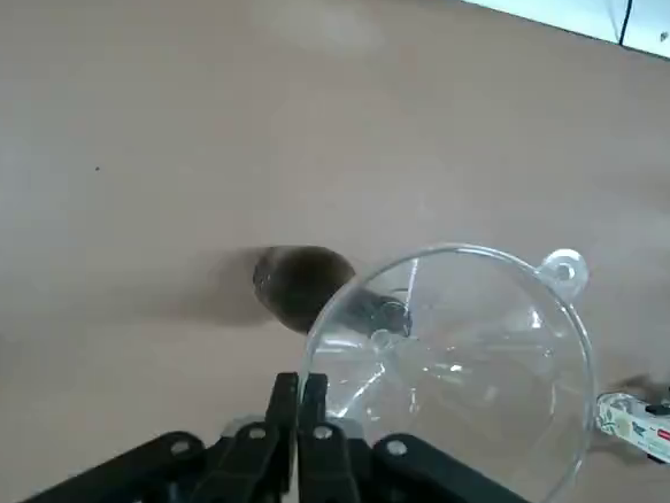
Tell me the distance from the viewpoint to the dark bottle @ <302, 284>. 0.391 m
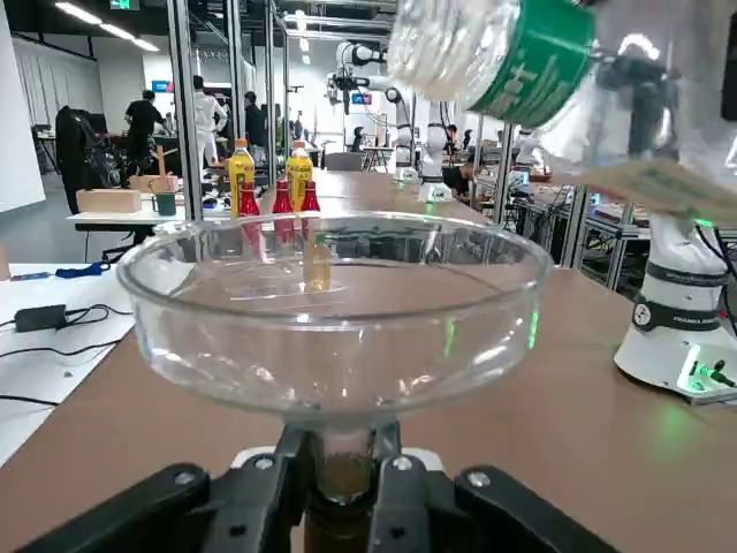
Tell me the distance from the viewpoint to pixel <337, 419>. 0.110 m
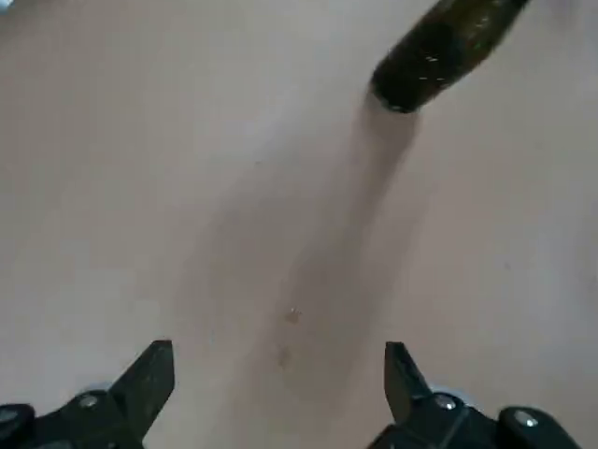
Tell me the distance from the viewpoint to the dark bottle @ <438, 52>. 0.401 m
